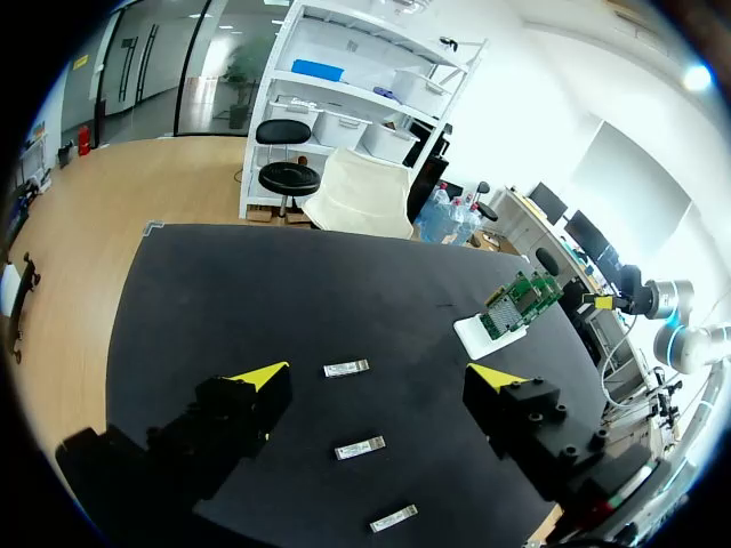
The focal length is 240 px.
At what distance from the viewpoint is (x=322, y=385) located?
25.3 cm

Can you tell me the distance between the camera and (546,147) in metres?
2.218

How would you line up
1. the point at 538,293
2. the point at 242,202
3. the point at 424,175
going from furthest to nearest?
the point at 424,175 → the point at 242,202 → the point at 538,293

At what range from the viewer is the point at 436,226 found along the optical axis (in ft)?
6.752

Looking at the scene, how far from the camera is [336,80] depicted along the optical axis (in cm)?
97.5

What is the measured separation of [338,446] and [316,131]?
1532 millimetres

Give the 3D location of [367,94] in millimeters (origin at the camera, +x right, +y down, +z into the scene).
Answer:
(-54, -1055, 1073)

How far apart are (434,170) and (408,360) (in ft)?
6.244

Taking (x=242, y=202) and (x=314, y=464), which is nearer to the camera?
(x=314, y=464)

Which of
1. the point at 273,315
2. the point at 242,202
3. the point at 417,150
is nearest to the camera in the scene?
the point at 273,315

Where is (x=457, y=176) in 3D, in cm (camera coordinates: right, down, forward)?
(89.8, -114.5, 239.7)

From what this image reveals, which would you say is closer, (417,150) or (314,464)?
(314,464)

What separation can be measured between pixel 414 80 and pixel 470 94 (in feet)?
3.279

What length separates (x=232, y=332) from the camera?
0.793ft

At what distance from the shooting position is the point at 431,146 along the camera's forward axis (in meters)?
1.474

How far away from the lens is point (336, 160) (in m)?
1.213

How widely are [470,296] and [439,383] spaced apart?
24.6 cm

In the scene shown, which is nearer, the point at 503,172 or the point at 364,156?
the point at 364,156

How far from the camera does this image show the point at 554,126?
1952 millimetres

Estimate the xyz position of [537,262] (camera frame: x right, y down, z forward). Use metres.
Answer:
(2.256, -0.241, 2.829)

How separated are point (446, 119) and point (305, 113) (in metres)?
0.918

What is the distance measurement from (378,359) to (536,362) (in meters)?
0.400

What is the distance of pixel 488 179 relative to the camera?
251.8 cm
